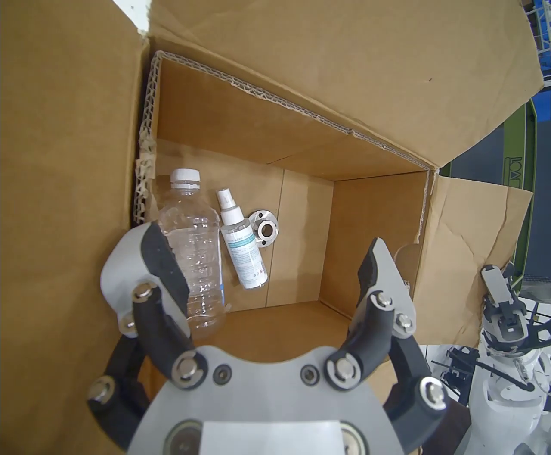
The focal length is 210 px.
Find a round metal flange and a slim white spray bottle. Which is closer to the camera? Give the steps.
Round metal flange: pixel (266, 228), depth ≈ 29.3 cm
Slim white spray bottle: pixel (243, 245), depth ≈ 26.1 cm
Comparison: 26.1 < 29.3
Answer: slim white spray bottle
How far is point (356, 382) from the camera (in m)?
0.053
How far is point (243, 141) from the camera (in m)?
0.214
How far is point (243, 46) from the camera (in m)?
0.107
